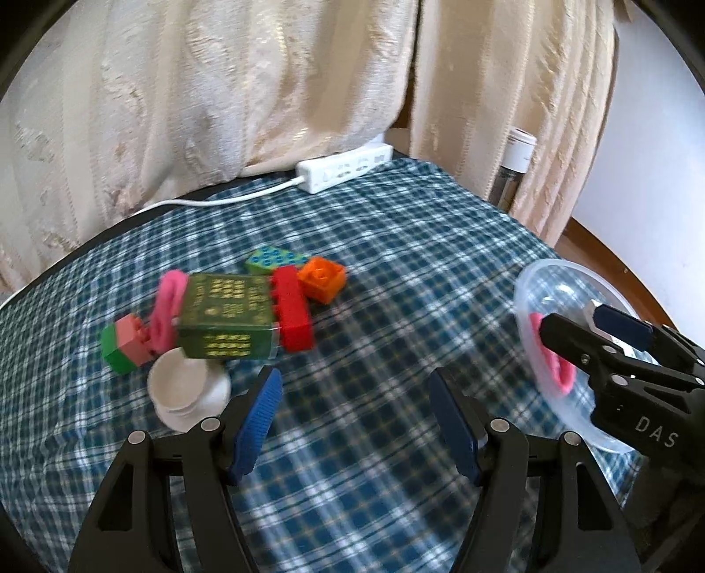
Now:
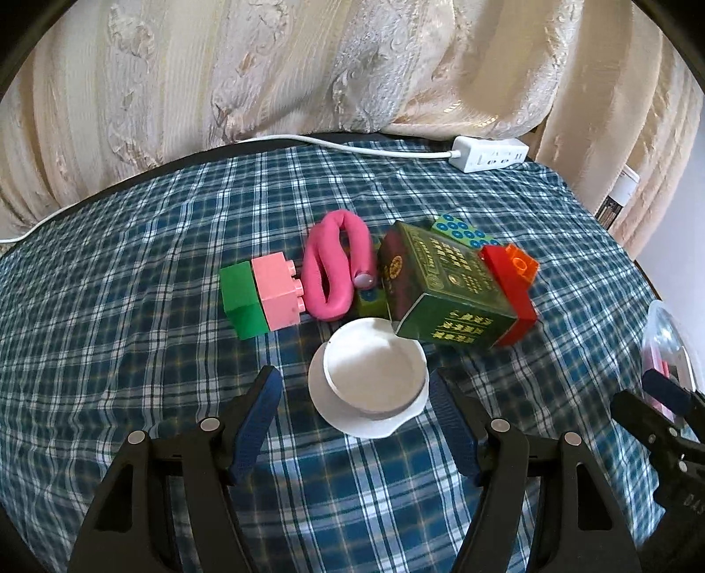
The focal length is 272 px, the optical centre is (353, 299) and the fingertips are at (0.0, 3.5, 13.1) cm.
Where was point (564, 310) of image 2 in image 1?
[387, 304]
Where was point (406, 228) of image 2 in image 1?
[196, 277]
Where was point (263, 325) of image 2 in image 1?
[130, 363]
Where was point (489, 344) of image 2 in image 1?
[269, 354]
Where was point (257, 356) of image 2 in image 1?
[129, 384]
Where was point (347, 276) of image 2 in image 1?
[167, 320]
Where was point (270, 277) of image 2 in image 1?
[123, 331]
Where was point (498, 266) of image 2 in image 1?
[281, 284]
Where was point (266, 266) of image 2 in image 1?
[122, 323]
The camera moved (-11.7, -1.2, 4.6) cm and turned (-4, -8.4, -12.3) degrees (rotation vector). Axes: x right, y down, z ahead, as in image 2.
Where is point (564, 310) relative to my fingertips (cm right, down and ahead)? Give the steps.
Match in image 1: (387, 304)
Lens distortion: too large to triangulate
Estimated depth ~ 18.3 cm
Right of the camera ~ 18.2 cm
Down from the camera ~ 1.0 cm
From the fingertips = (right, down, depth) - fingertips = (18.2, 1.0, 18.3) - (0.0, 3.5, 13.1) = (18.2, -2.5, 5.2) cm
Would the fingertips close on that exact spot? no
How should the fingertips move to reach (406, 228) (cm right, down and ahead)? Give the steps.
Match in image 1: (196, 277)
Lens distortion: too large to triangulate
Estimated depth ~ 15.1 cm
Right of the camera ~ 3.0 cm
Down from the camera ~ -4.1 cm
From the fingertips = (right, down, depth) - fingertips = (3.0, -4.1, 15.1) - (0.0, 3.5, 13.1) = (3.0, -7.6, 2.0) cm
Would the fingertips close on that exact spot? no
